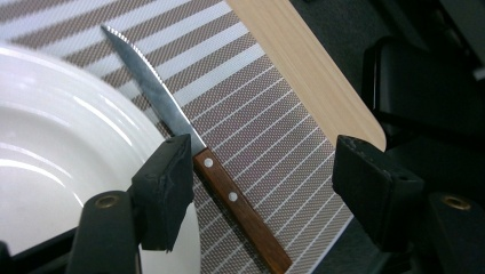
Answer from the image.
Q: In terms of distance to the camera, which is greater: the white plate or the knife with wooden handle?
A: knife with wooden handle
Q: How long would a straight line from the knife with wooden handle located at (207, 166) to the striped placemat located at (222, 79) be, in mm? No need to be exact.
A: 70
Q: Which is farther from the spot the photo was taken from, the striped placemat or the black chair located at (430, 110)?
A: black chair
